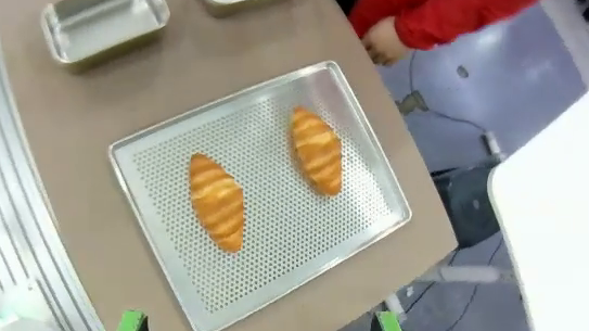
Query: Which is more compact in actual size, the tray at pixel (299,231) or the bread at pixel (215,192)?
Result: The bread.
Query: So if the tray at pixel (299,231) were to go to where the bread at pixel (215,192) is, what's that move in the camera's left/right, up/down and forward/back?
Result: Left 12.1 centimeters, up 5.7 centimeters, back 7.1 centimeters.
